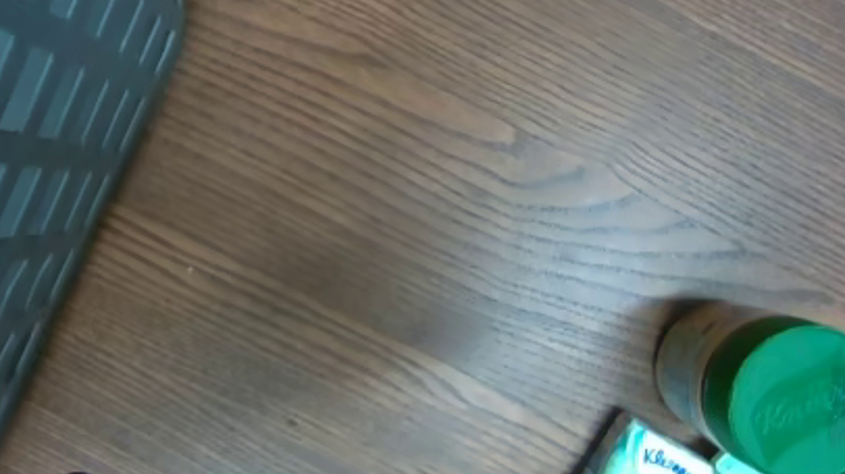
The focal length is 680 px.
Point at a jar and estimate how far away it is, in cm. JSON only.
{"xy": [775, 383], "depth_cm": 26.5}
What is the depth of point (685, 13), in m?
0.337
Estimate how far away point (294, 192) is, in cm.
33.9
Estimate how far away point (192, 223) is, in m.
0.339
